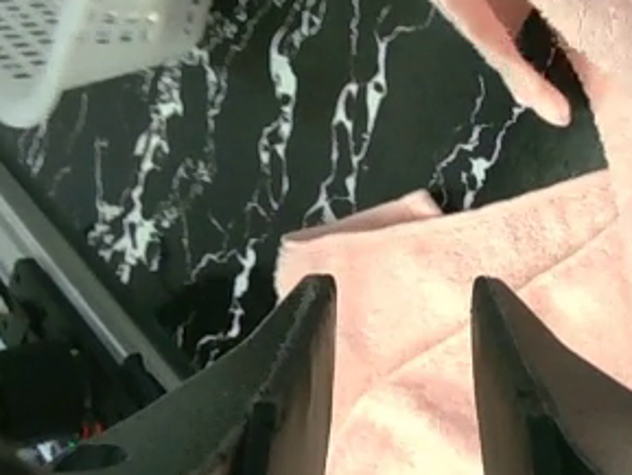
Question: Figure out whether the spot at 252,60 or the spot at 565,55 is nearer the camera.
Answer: the spot at 565,55

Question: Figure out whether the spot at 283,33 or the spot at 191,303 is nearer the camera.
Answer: the spot at 283,33

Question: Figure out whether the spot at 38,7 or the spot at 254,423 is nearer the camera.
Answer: the spot at 254,423

